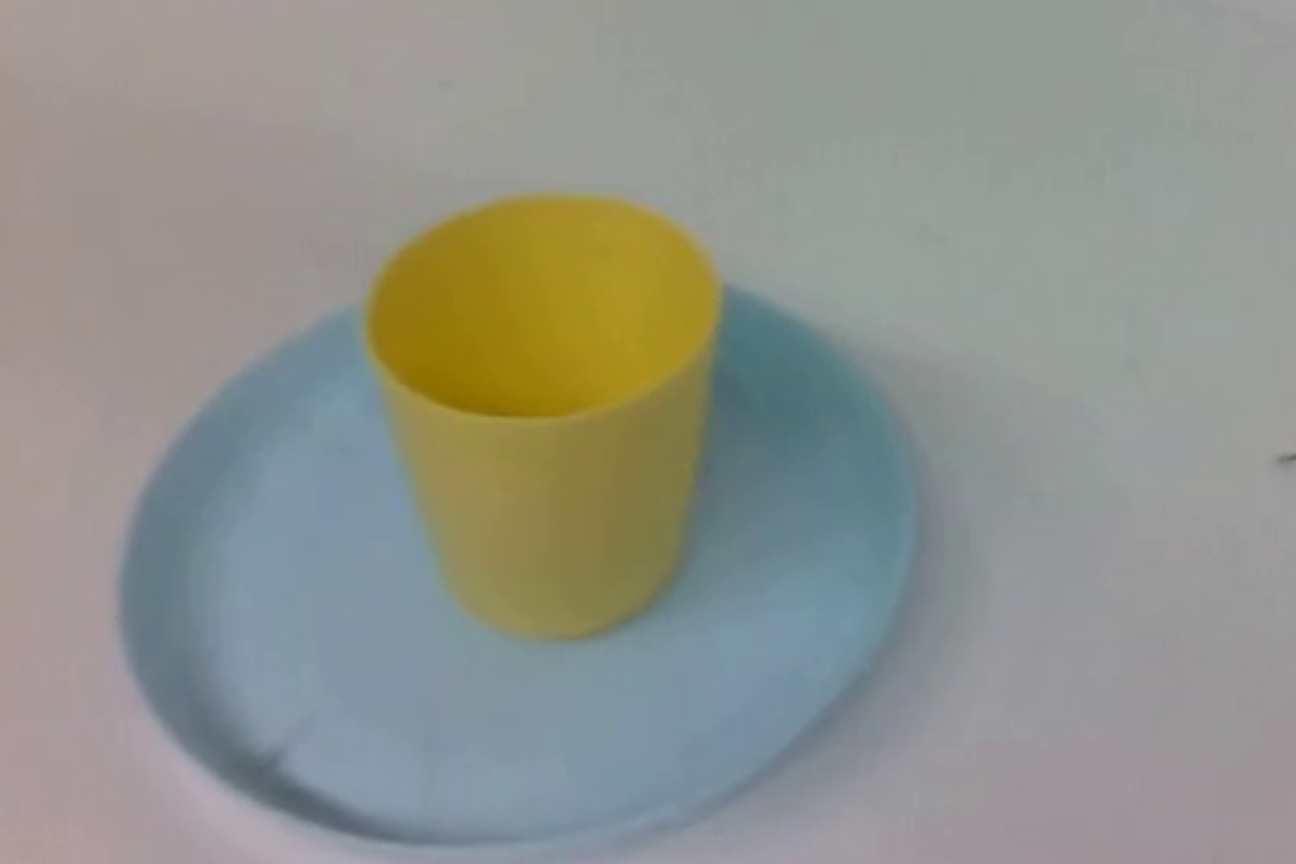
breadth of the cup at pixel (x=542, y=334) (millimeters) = 67
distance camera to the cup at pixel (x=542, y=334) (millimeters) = 446
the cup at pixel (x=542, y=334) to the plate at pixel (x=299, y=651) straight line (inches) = 3.6
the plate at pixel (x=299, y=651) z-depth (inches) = 17.0
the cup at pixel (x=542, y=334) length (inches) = 4.0
